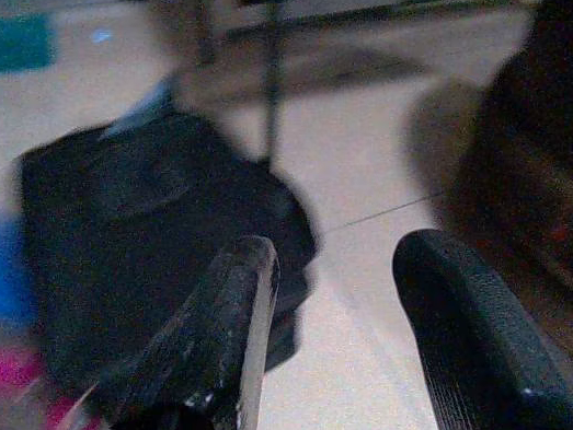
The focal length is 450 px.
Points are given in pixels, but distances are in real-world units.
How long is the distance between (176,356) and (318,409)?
0.717 m

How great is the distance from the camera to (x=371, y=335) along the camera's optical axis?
2.652ft

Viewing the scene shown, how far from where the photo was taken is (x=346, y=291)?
2.842 ft

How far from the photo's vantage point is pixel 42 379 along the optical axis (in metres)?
0.526

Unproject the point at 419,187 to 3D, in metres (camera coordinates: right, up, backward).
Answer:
(0.317, 0.066, -1.064)

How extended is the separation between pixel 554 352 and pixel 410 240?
43 millimetres

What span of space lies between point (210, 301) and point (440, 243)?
0.045 metres

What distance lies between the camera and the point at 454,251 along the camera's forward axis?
0.081 metres

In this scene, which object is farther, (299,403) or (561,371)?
(299,403)

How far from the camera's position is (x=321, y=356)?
775 mm

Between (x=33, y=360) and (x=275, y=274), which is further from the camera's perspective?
(x=33, y=360)

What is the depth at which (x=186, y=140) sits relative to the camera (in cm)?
83.0

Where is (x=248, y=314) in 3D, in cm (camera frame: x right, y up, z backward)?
(-0.6, -1.5, -6.8)

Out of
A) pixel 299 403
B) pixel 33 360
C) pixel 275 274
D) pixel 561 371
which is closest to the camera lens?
pixel 561 371

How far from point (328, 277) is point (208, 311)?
0.829 meters

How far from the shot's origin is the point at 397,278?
0.350 ft

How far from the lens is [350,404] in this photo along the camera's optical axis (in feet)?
2.371

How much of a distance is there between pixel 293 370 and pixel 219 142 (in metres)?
0.423

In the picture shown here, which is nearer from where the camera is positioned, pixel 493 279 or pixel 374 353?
pixel 493 279

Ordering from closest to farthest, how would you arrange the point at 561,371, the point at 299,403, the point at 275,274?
the point at 561,371 < the point at 275,274 < the point at 299,403

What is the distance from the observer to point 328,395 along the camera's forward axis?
0.730m

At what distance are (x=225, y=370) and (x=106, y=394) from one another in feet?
1.922

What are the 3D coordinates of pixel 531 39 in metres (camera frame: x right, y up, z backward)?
(0.395, 0.283, -0.704)
